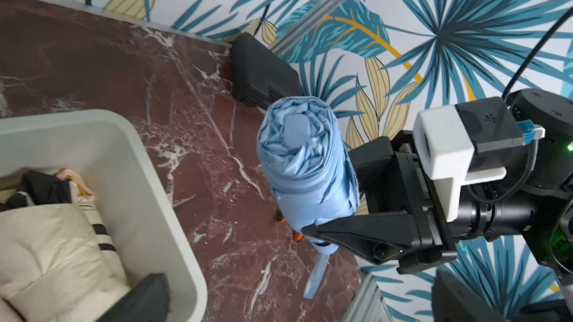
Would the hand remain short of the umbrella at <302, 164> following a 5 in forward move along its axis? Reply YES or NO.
NO
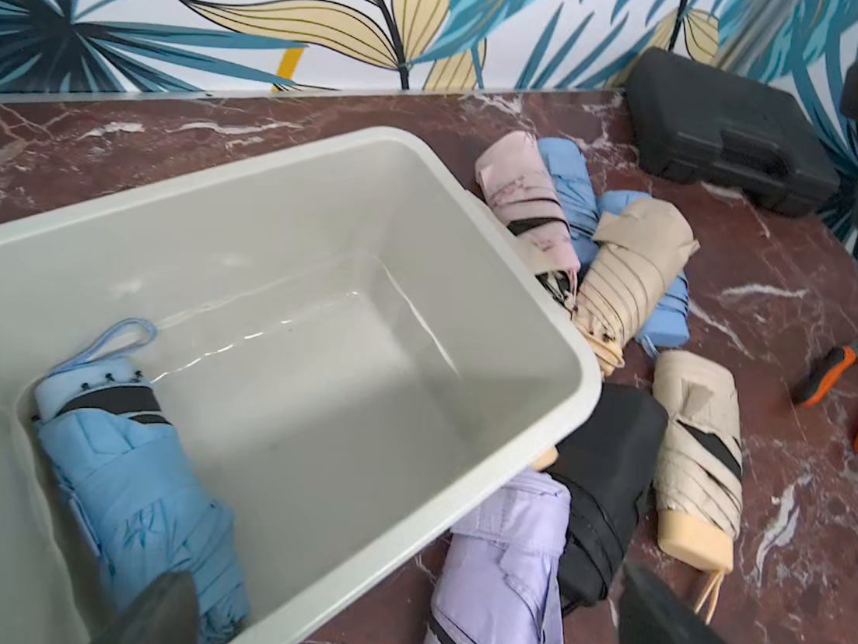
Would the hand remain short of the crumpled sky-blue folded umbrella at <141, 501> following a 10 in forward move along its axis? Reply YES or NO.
NO
